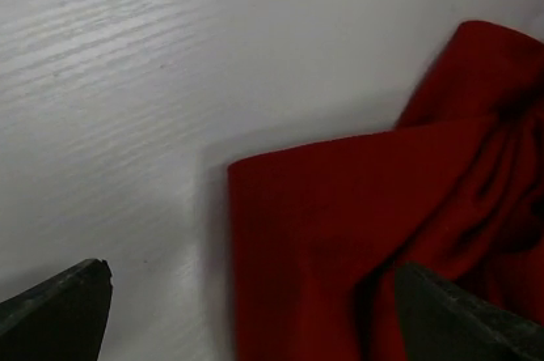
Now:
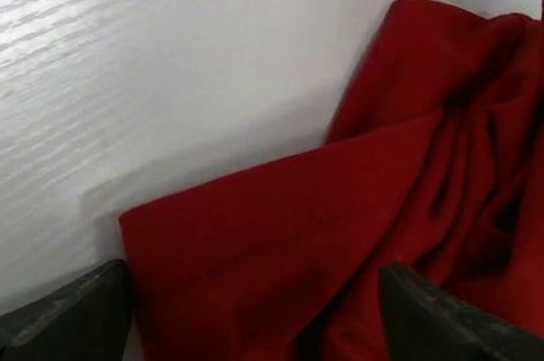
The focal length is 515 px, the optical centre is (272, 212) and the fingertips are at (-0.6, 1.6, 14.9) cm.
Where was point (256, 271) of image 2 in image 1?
[329, 224]
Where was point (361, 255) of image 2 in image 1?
[414, 223]
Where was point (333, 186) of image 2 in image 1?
[398, 160]
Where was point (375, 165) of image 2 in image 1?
[434, 148]
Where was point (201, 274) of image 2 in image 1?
[286, 220]
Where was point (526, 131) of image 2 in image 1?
out of view
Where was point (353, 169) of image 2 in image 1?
[415, 149]
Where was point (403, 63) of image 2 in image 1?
[465, 73]
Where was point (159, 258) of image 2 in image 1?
[257, 204]
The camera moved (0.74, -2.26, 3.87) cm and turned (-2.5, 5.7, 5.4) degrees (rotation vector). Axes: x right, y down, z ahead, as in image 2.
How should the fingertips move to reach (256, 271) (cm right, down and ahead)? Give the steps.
Match in image 1: (329, 224)
Lens distortion: small
With the camera's turn undone = (329, 224) rotated by (2.5, -5.7, -5.4) degrees = (277, 199)
Parallax in y = 199 - 271 = -72 px
Pixels from centre = 199 - 212 = -13 px
Depth = (focal length * move down - pixels from centre * move ahead) / parallax = (515 * (-2.26) - (-13) * 3.87) / (-72) = (-1163.9 - (-50.31)) / (-72) = -1113.59 / (-72) = 15.5 cm
Right of the camera = (x - centre x) * depth / focal length = (256 - 272) * 15.5 / 515 = -0.5 cm
Down from the camera = (y - centre y) * depth / focal length = (271 - 212) * 15.5 / 515 = 1.8 cm
Offset = (right, down, depth) - fingertips = (-0.5, 1.8, 15.5) - (-0.6, 1.6, 14.9) = (0.1, 0.2, 0.6) cm
Between the fingers? yes
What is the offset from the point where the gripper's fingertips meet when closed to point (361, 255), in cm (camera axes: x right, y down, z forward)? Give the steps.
Match in image 1: (414, 223)
Lens distortion: small
With the camera's turn undone = (414, 223) rotated by (2.5, -5.7, -5.4) degrees = (360, 190)
Parallax in y = 190 - 255 = -65 px
Pixels from centre = 190 - 212 = -22 px
Depth = (focal length * move down - pixels from centre * move ahead) / parallax = (515 * (-2.26) - (-22) * 3.87) / (-65) = (-1163.9 - (-85.14)) / (-65) = -1078.76 / (-65) = 16.6 cm
Right of the camera = (x - centre x) * depth / focal length = (361 - 272) * 16.6 / 515 = 2.9 cm
Down from the camera = (y - centre y) * depth / focal length = (255 - 212) * 16.6 / 515 = 1.4 cm
Offset = (right, down, depth) - fingertips = (2.9, 1.4, 16.6) - (-0.6, 1.6, 14.9) = (3.5, -0.2, 1.7) cm
Between the fingers? maybe
